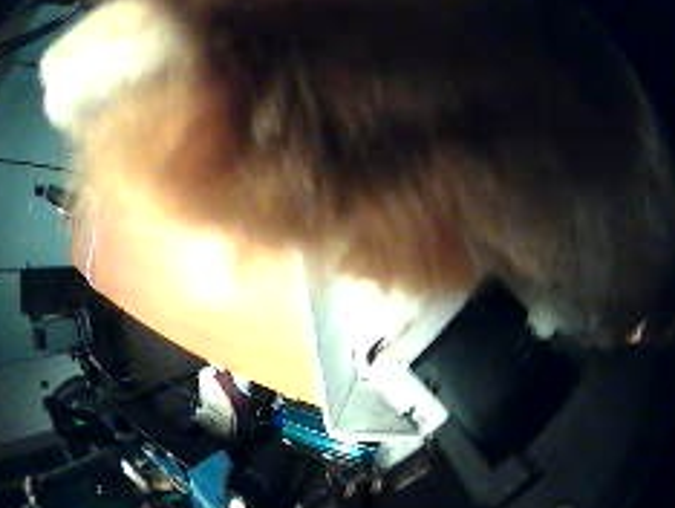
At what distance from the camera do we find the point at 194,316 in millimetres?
480

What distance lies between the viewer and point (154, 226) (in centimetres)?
57.8

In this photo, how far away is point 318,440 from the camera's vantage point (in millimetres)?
405

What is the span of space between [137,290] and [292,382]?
0.701 meters

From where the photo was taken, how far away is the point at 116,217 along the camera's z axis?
2.319 feet

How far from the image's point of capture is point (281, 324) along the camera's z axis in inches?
16.11

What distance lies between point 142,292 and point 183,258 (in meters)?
0.290

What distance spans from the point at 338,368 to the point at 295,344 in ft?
0.492

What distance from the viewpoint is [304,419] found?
1.395ft

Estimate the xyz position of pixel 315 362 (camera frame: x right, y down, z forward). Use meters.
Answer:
(-0.021, 0.119, 0.220)

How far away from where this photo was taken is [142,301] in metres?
0.566

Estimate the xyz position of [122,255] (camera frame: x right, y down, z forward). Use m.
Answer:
(-0.911, -0.026, 0.648)

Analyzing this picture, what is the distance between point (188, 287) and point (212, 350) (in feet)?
0.615

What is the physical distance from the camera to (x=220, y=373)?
0.986 m

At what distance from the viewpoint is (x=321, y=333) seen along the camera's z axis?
24.3 centimetres

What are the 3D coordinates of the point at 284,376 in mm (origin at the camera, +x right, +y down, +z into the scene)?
(-105, 255, 394)

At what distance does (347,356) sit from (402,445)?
10.41 inches

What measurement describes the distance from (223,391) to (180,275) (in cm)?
82.7
